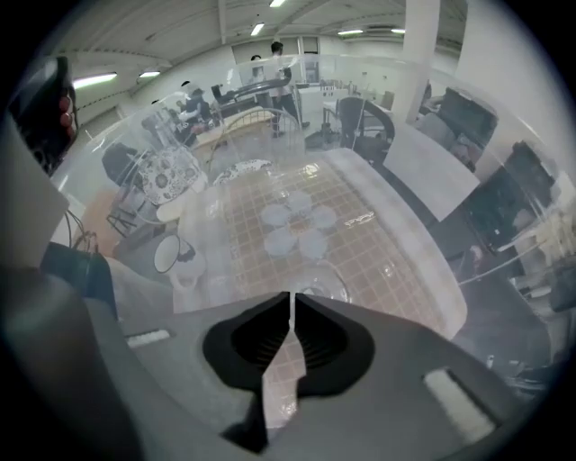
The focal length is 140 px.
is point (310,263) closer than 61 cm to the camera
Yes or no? Yes
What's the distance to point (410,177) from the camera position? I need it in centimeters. Roughly 18.6 cm from the viewpoint.
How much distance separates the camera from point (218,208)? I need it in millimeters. It's about 369 mm away.
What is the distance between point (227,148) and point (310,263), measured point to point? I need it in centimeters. Roughly 37.8 cm in a straight line.
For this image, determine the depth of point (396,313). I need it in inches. Maybe 7.5 in.
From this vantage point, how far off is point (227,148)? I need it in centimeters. The camera is 33.7 cm from point (227,148).
